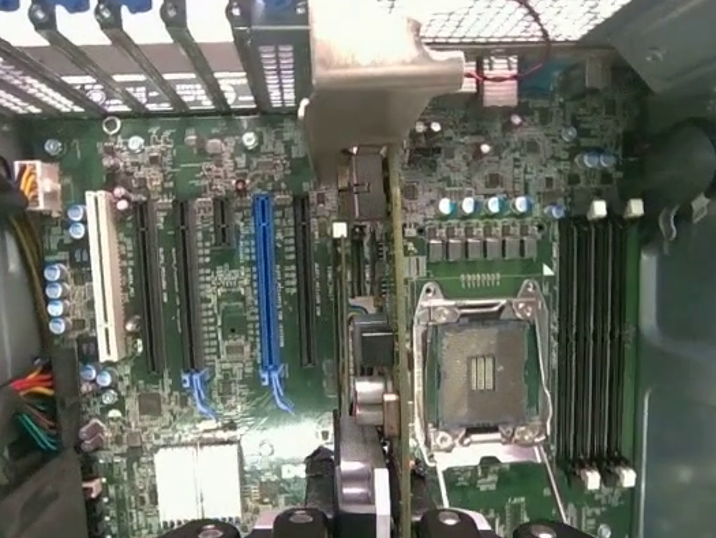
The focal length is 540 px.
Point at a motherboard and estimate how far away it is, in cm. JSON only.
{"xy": [197, 279], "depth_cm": 28.2}
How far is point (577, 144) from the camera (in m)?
0.288
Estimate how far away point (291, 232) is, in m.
0.282
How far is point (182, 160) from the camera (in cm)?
27.7
